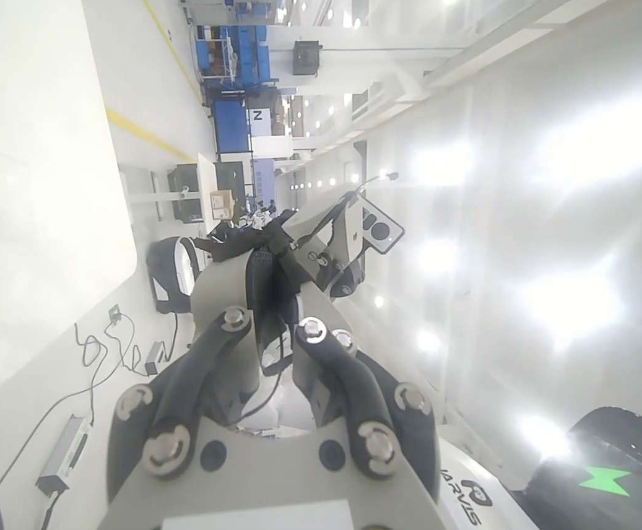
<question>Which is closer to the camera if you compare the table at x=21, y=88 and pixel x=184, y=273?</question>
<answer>The table at x=21, y=88 sits closer.</answer>
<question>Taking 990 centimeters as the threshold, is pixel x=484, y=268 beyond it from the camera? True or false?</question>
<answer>False</answer>
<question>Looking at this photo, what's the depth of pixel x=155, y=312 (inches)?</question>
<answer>The camera is 88.2 inches from pixel x=155, y=312.</answer>
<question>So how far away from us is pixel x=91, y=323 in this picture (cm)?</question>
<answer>I'd estimate 137.4 centimeters.</answer>
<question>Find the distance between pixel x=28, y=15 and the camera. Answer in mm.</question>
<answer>Around 335 millimeters.</answer>
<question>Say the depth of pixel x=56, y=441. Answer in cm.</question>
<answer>The depth is 107.5 centimeters.</answer>
